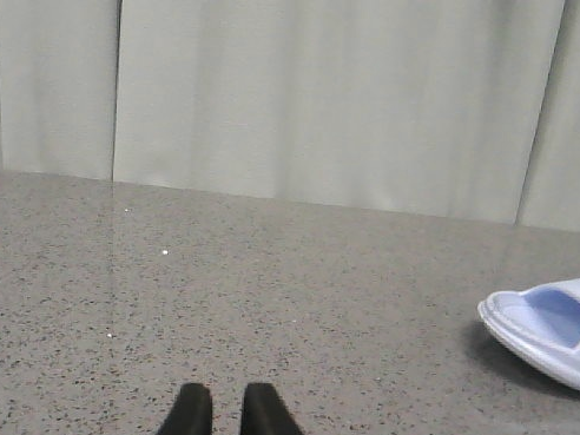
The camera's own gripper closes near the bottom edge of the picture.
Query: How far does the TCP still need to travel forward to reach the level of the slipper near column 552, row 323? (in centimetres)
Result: 21.0
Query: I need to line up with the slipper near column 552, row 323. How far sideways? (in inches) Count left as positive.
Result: -7.6
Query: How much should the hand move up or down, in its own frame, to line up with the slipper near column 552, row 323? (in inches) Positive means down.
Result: 3.3
